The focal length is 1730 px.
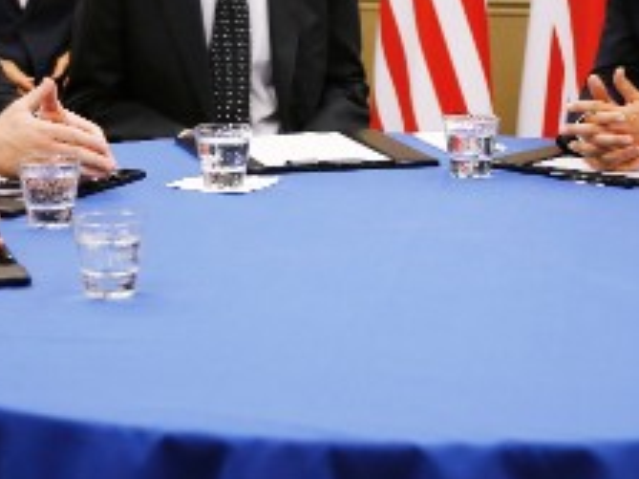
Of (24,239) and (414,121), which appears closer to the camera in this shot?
(24,239)

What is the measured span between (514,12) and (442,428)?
16.7 feet

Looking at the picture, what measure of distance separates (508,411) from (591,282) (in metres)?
0.61

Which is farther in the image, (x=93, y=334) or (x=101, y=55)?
(x=101, y=55)

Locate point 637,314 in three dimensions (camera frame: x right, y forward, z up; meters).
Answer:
(0.39, 2.11, -0.09)

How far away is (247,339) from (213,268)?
0.40 meters

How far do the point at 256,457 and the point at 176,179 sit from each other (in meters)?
1.56

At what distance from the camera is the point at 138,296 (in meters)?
2.21

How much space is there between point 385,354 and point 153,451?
0.34m

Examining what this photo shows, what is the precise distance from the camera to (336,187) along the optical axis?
3.05 metres

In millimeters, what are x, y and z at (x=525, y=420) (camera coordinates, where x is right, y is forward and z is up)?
(200, 1674, -175)

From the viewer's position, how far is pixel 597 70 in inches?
146

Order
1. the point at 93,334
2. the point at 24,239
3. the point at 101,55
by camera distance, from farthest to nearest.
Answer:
1. the point at 101,55
2. the point at 24,239
3. the point at 93,334

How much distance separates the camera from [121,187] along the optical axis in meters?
3.06

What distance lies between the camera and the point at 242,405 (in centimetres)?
174

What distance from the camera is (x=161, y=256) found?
245 cm

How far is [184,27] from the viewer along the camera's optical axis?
4.11 meters

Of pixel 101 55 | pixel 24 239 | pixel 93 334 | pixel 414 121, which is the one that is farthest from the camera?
pixel 414 121

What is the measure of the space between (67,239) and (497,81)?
4.28 metres

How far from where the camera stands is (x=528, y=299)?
2180 mm

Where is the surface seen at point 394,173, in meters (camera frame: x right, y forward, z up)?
(0.14, 3.22, 0.12)

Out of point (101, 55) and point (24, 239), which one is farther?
point (101, 55)

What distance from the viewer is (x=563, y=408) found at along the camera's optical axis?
171 cm
